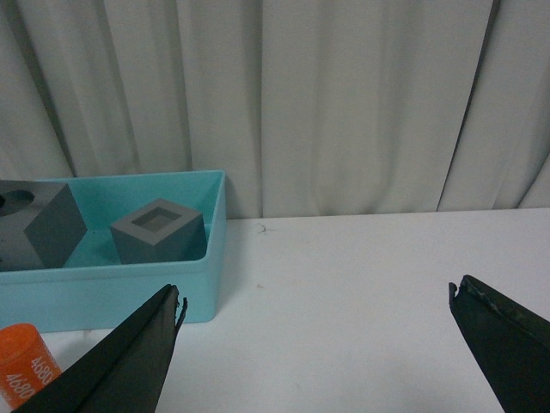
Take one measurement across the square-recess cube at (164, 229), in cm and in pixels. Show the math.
True size ~ 12.2 cm
Endpoints: (112, 233), (204, 227)
Apparent size = sqrt((204 - 112)**2 + (233 - 227)**2) = 92 px
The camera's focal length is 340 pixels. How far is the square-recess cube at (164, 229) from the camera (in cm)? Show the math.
Depth = focal length * true size / apparent size = 340 * 12.2 / 92 = 45.1 cm
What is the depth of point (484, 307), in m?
0.09
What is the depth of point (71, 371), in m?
0.07
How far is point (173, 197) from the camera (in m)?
0.57
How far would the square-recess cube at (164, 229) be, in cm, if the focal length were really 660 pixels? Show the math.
Depth = focal length * true size / apparent size = 660 * 12.2 / 92 = 87.5 cm
